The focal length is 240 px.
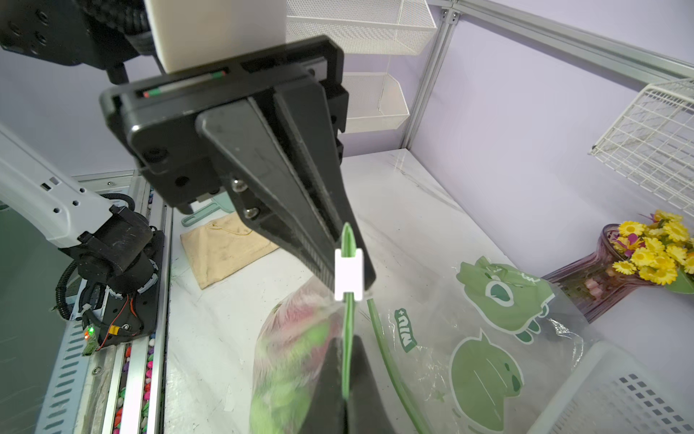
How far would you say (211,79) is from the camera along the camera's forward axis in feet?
0.313

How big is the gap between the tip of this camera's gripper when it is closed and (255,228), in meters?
0.068

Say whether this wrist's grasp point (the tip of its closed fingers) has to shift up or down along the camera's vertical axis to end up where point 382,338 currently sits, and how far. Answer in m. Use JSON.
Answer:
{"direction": "down", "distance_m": 0.141}

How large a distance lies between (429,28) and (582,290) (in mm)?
508

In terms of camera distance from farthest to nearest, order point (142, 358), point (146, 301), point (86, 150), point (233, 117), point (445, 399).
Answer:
point (86, 150)
point (146, 301)
point (142, 358)
point (445, 399)
point (233, 117)

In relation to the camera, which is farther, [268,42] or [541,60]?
[541,60]

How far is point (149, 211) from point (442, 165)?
0.790 metres

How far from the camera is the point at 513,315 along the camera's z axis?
1.243 feet

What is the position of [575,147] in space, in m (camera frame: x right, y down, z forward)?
(0.435, -0.112, 0.454)

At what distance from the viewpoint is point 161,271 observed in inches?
17.81

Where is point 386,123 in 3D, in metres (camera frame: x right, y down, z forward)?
(0.112, -0.209, 0.618)

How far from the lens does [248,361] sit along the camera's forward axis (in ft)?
1.243

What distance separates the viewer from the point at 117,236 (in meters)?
0.343

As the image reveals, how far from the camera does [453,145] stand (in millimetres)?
714

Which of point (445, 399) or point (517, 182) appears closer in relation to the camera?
point (445, 399)

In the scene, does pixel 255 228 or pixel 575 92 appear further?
pixel 575 92

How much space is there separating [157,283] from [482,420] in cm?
54.3

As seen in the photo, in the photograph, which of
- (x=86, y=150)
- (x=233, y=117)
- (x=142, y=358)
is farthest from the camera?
(x=86, y=150)

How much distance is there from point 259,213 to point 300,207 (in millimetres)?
45

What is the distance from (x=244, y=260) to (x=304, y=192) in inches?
17.65

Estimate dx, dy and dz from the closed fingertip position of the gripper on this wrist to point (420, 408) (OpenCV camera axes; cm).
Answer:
(10.4, 19.6, 23.2)

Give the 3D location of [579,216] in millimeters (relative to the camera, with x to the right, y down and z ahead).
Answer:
(454, 7, 465)

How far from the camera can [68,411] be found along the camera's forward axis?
1.041 feet

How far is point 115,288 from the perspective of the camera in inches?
15.57

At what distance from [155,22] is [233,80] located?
0.029m

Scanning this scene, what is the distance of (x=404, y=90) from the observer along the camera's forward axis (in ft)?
2.460

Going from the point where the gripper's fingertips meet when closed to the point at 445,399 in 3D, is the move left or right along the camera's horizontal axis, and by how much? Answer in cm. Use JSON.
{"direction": "right", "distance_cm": 13.7}
